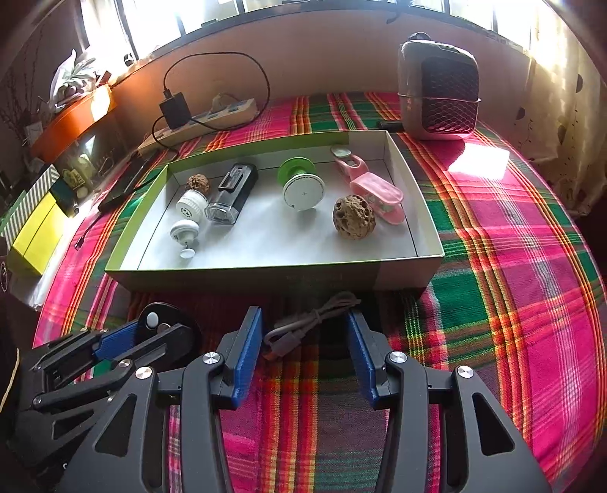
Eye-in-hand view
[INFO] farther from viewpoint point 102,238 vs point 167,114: Point 167,114
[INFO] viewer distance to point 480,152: 22.2 centimeters
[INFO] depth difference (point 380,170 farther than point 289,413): 10.2 centimeters
